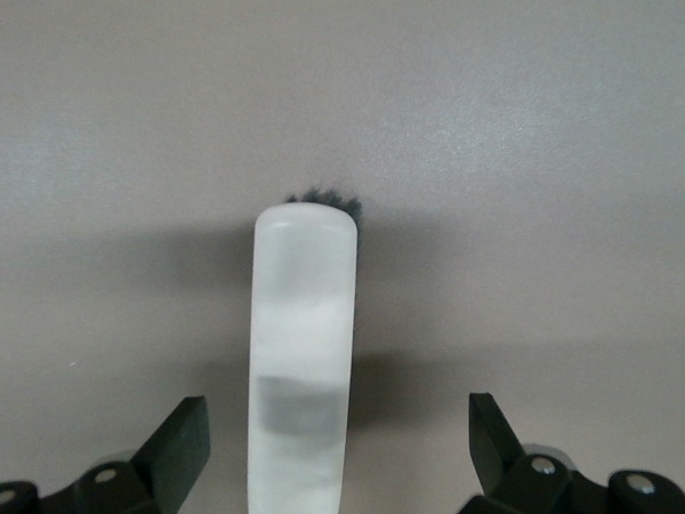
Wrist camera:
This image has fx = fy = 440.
How far apart are the jaw tips and the brush handle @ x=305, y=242 in centimetres? Number only.
=> 6.1
